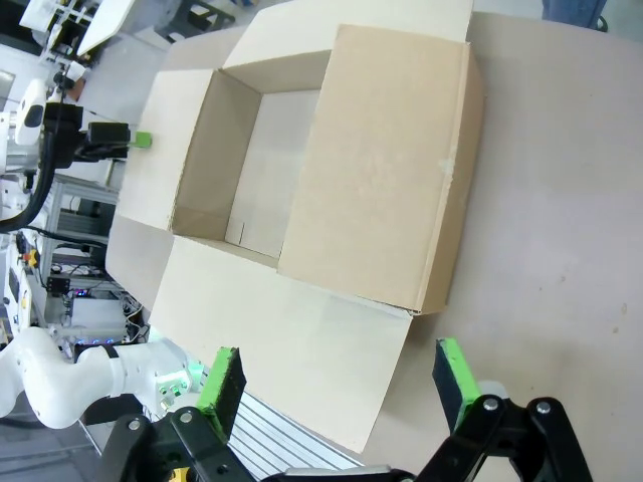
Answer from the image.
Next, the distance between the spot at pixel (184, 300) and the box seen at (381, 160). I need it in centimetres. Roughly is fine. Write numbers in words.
thirty centimetres
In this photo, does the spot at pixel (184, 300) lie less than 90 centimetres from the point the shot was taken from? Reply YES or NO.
YES
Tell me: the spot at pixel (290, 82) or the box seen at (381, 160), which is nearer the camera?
the box seen at (381, 160)
